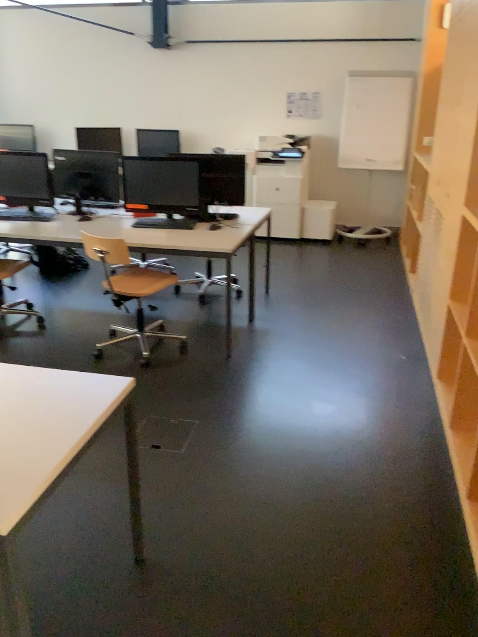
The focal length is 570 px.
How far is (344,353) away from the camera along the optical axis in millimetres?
3749

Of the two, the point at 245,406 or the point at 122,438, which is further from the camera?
the point at 245,406

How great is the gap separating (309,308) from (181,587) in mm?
2826

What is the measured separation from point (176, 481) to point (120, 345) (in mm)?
1332

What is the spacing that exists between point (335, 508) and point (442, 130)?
265 cm

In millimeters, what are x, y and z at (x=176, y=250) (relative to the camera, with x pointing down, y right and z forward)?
(-437, -402, 3605)

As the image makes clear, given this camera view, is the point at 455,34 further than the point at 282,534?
Yes

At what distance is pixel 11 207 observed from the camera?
13.6 feet

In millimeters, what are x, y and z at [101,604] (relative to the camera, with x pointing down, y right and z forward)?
(944, -454, 1888)

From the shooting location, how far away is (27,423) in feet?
5.18

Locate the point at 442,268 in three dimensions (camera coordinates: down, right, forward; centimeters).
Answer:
(-30, 123, 344)

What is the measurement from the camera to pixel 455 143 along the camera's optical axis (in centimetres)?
339

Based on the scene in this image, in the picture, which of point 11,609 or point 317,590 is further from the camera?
point 317,590

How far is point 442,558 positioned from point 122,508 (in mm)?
1244

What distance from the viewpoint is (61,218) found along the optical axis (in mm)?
3956

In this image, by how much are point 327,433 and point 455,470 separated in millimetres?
615

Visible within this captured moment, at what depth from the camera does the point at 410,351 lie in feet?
12.4

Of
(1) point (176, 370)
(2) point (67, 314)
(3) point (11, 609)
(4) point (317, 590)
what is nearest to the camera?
(3) point (11, 609)

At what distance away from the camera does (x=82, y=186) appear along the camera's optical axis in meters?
4.47

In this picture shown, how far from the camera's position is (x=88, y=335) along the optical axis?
3.97 meters

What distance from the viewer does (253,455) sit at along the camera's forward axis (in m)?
2.70

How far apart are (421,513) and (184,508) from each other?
3.16 feet

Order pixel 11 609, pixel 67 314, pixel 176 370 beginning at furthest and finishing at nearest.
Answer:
pixel 67 314 > pixel 176 370 > pixel 11 609
